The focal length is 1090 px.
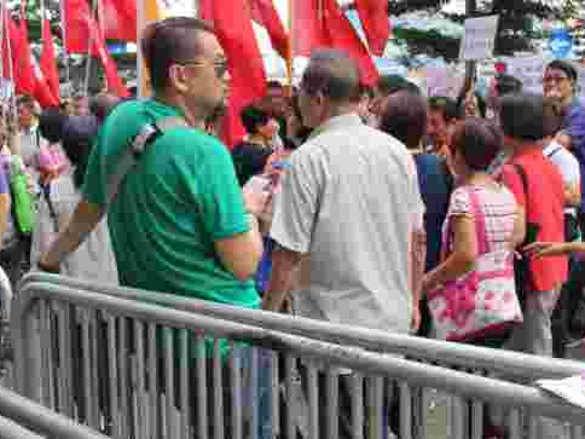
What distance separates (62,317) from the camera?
12.0 ft

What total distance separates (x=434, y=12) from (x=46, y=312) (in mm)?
20429

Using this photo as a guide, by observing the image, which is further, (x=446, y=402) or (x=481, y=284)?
(x=481, y=284)

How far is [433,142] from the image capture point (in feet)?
25.8

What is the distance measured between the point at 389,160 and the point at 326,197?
0.29 m

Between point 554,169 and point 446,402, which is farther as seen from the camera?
point 554,169

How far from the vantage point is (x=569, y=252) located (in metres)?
5.12

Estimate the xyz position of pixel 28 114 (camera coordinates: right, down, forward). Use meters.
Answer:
(-3.12, -1.24, 12.62)

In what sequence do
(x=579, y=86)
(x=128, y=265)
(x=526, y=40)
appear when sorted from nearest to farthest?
(x=128, y=265) → (x=579, y=86) → (x=526, y=40)

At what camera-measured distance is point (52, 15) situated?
3746 centimetres

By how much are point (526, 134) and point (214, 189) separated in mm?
2430

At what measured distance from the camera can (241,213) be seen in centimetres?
346

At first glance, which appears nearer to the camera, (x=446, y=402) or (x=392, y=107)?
(x=446, y=402)

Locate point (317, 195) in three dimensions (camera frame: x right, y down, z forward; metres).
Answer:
(0.08, -0.09, 3.84)

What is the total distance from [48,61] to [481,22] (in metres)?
7.02

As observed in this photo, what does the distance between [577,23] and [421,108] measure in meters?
17.9

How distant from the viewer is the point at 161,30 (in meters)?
3.60

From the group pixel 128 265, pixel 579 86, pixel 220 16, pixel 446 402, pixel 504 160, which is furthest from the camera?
pixel 579 86

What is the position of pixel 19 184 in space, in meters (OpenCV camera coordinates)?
(-2.04, -0.26, 8.01)

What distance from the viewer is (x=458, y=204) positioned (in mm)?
4832

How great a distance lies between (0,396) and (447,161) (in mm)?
4795

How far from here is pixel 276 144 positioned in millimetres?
8191

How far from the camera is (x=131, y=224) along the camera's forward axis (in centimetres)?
362
